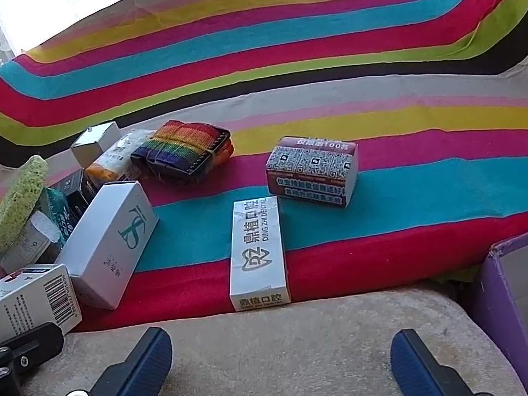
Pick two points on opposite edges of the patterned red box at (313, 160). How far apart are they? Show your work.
Real size ~ 4.5 cm
Edges: (306, 201), (317, 138)
Size in the image = sqrt((317 - 306)**2 + (201 - 138)**2) = 64 px
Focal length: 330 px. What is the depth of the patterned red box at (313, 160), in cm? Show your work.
Depth = focal length * real size / size in the image = 330 * 4.5 / 64 = 23.2 cm
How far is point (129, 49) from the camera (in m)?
0.47
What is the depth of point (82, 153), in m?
0.31
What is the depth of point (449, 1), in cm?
37.0
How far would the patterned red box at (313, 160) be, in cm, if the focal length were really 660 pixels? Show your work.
Depth = focal length * real size / size in the image = 660 * 4.5 / 64 = 46.4 cm
